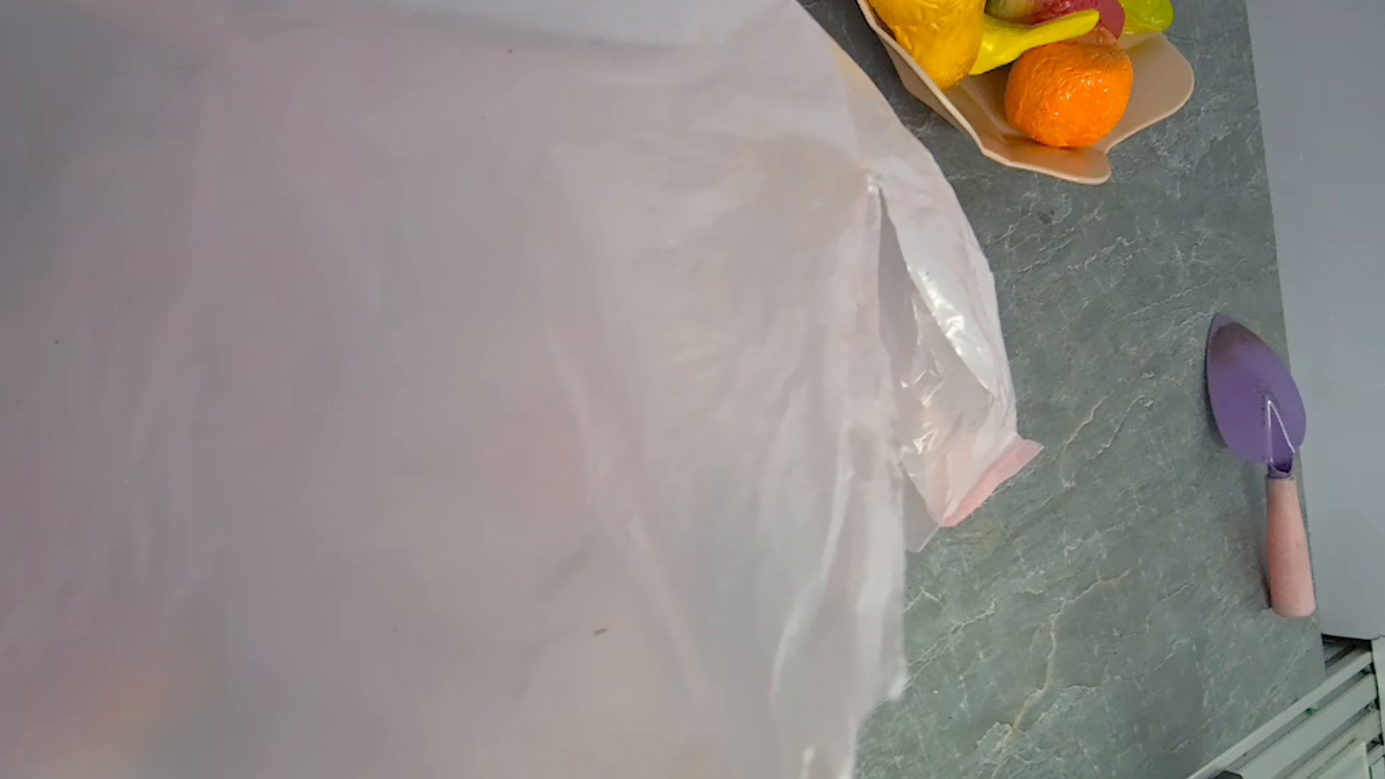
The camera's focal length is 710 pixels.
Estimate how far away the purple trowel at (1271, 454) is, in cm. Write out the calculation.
True size: about 19.9 cm
Edges: (1230, 319), (1313, 589)
Size in the image = sqrt((1313 - 1230)^2 + (589 - 319)^2) = 282 px
Depth = focal length * true size / size in the image = 710 * 19.9 / 282 = 50.1 cm
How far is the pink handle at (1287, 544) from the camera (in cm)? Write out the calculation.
True size: about 10.0 cm
Edges: (1281, 478), (1294, 618)
Size in the image = sqrt((1294 - 1281)^2 + (618 - 478)^2) = 141 px
Depth = focal length * true size / size in the image = 710 * 10.0 / 141 = 50.4 cm
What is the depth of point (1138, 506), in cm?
46.8
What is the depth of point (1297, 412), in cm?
52.4
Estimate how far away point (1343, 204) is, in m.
0.53
